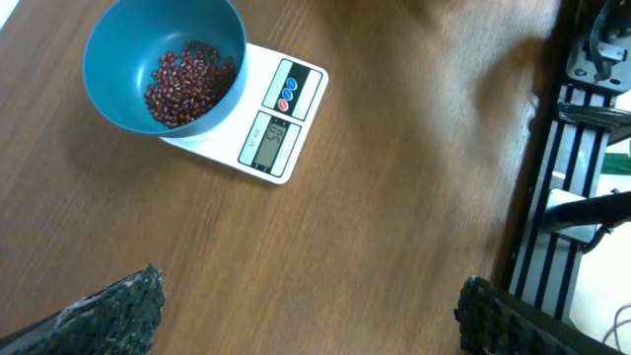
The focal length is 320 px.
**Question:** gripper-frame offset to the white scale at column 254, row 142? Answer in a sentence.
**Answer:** In the end effector's frame, the offset from the fingertips to the white scale at column 254, row 142 is 7.2 cm left, 5.5 cm down and 28.4 cm forward.

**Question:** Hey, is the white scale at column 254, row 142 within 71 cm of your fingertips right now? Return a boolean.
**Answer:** True

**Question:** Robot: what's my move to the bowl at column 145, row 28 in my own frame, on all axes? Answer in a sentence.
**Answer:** It needs 19.5 cm left, 6.7 cm up and 32.9 cm forward.

